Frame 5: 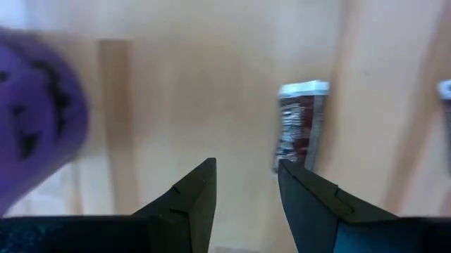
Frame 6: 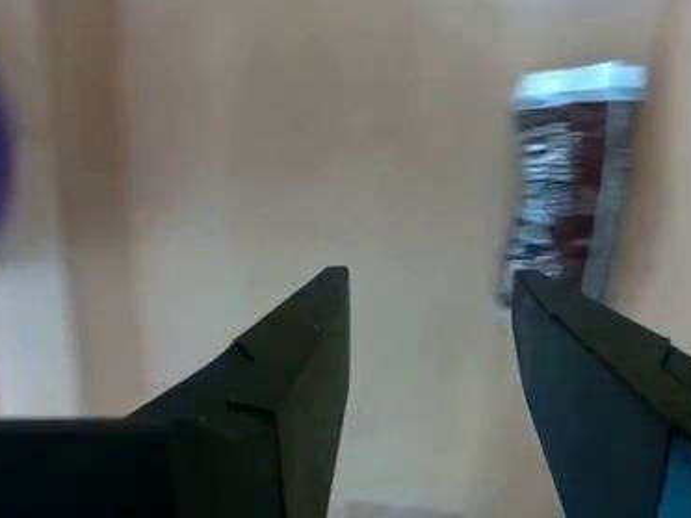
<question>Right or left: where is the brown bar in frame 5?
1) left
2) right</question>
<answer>2</answer>
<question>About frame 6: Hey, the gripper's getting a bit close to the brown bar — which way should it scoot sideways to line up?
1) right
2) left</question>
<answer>1</answer>
